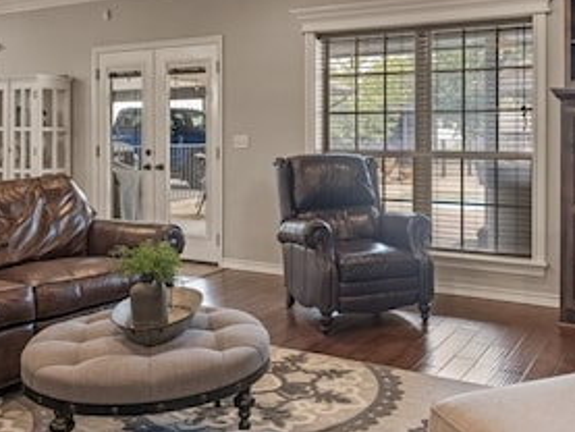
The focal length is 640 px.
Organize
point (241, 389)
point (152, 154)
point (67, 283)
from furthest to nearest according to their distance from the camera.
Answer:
1. point (152, 154)
2. point (67, 283)
3. point (241, 389)

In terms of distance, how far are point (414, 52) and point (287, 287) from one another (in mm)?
2053

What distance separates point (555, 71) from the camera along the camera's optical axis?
429 cm

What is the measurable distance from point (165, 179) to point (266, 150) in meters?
1.23

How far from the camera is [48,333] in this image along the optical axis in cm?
253

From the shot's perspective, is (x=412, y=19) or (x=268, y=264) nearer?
(x=412, y=19)

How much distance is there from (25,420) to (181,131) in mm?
3658

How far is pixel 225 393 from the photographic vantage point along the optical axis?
7.29ft

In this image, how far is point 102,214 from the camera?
671cm

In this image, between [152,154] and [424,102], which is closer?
[424,102]

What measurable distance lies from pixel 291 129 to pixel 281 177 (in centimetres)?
107

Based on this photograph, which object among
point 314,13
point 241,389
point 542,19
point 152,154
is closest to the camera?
point 241,389

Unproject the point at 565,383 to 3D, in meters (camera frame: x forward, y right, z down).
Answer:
(1.77, 0.76, 0.45)

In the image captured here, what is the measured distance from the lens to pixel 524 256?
4611 mm

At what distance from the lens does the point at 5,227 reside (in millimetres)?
3634

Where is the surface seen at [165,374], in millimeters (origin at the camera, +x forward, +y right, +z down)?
(2139, -384, 490)

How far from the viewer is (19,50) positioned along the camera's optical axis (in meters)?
7.15

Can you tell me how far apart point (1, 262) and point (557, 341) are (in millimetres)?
3152

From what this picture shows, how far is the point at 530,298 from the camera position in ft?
15.1

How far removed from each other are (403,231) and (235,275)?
6.26ft

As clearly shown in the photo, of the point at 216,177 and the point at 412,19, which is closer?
the point at 412,19

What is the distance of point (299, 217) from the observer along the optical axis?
14.6 feet

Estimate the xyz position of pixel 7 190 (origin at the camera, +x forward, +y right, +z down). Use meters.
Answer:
(3.76, -1.60, -0.17)
